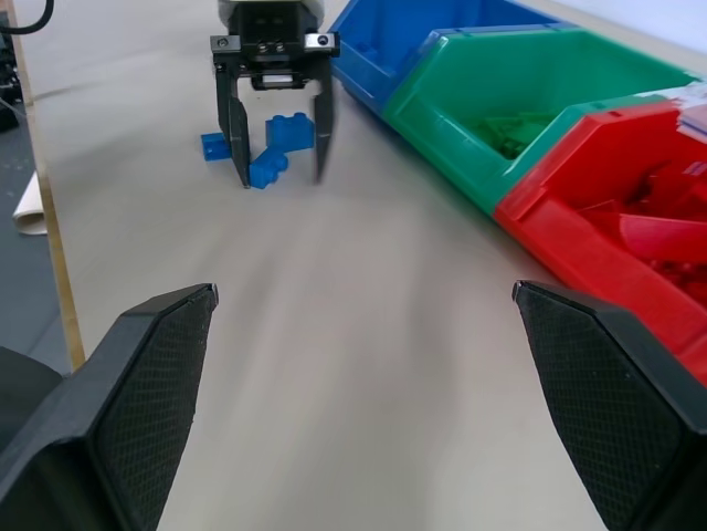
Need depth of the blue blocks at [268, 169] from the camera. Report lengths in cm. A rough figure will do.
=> It's 27 cm away.
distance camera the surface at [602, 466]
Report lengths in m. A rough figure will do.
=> It's about 0.07 m away.
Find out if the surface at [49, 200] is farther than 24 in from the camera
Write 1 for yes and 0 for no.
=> 0
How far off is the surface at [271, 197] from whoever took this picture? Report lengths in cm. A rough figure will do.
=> I'd say 27 cm.
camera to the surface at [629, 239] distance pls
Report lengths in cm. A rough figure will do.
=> About 19 cm from the camera.
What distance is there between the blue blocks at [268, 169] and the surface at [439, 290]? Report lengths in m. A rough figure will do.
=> Straight line: 0.13 m.
